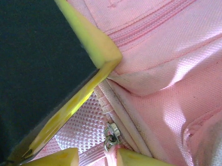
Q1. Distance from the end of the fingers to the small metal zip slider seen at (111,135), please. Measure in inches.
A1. Approximately 0.6 inches

